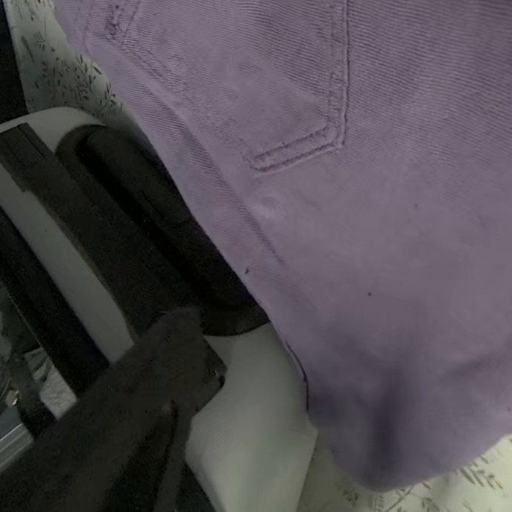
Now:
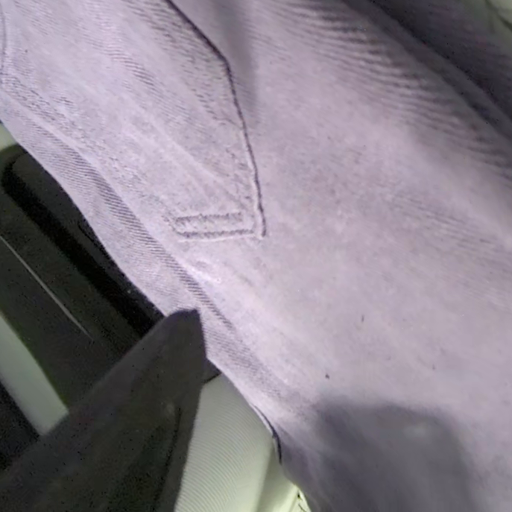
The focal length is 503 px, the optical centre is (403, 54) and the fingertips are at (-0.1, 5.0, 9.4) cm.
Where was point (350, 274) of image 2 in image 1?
[414, 159]
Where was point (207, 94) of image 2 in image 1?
[324, 21]
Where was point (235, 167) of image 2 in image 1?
[332, 83]
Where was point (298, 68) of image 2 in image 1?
out of view
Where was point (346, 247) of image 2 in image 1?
[415, 131]
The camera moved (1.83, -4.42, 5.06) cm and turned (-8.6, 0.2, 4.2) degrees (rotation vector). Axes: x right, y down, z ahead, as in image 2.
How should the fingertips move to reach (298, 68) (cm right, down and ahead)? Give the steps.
Match in image 1: out of view, so can't triangulate
Depth: about 10.4 cm
Right of the camera = (x - centre x) * depth / focal length = (298 - 403) * 10.4 / 503 = -2.2 cm
Down from the camera = (y - centre y) * depth / focal length = (68 - 54) * 10.4 / 503 = 0.3 cm
From the fingertips = (right, down, depth) - fingertips = (-2.2, 0.3, 10.4) - (-0.1, 5.0, 9.4) = (-2.1, -4.7, 1.0) cm
Is that point where the fingertips would close? no
